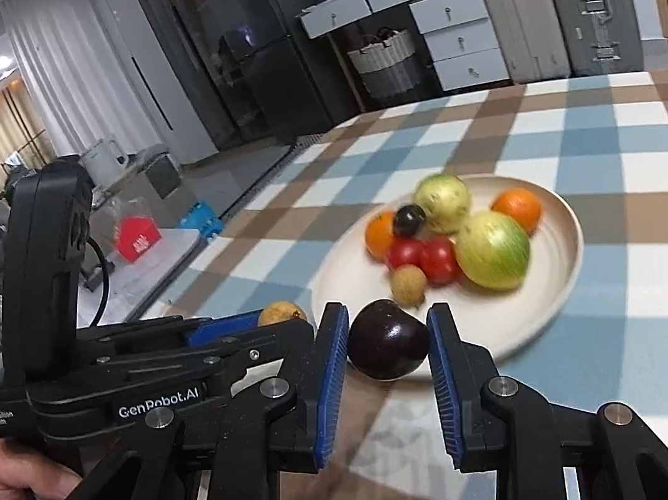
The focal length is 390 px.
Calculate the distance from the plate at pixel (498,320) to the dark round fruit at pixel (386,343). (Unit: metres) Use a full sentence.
distance from the plate at pixel (498,320) to the dark round fruit at pixel (386,343) is roughly 0.136 metres
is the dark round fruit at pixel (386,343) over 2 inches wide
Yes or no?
No
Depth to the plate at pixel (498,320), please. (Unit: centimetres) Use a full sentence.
The plate at pixel (498,320) sits 23.0 centimetres from the camera.
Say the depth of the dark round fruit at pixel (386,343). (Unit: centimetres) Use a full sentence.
The estimated depth of the dark round fruit at pixel (386,343) from the camera is 11.6 centimetres.
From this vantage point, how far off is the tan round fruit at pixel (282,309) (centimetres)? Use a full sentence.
In this image, the depth of the tan round fruit at pixel (282,309) is roughly 20.8 centimetres.
